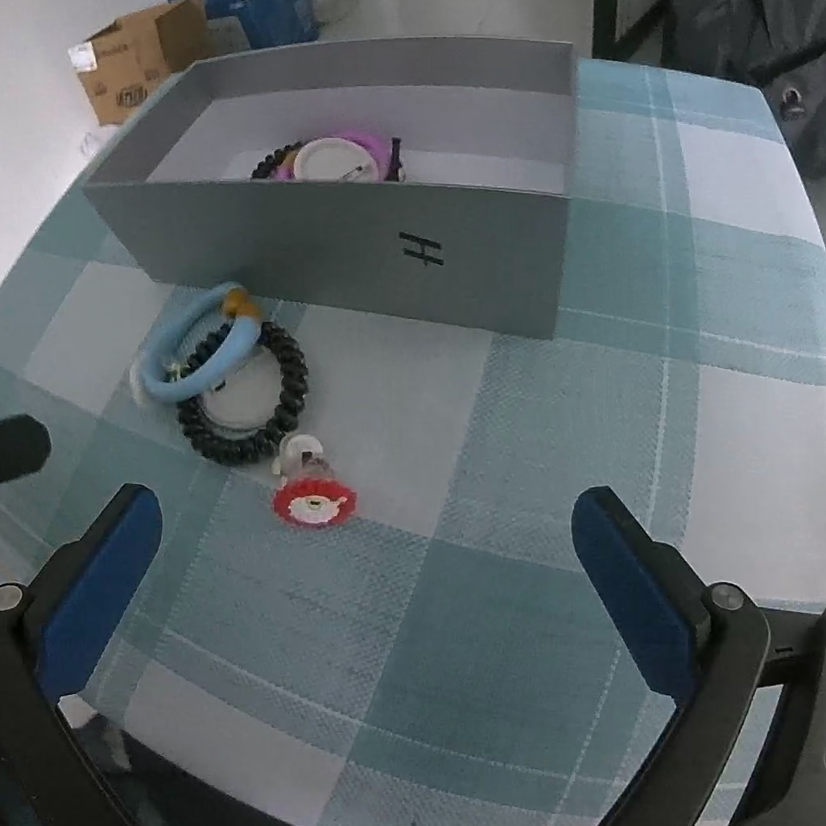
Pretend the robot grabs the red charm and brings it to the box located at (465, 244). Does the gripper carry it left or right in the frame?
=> right
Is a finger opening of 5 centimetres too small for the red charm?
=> no
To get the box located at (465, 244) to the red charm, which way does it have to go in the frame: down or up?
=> down
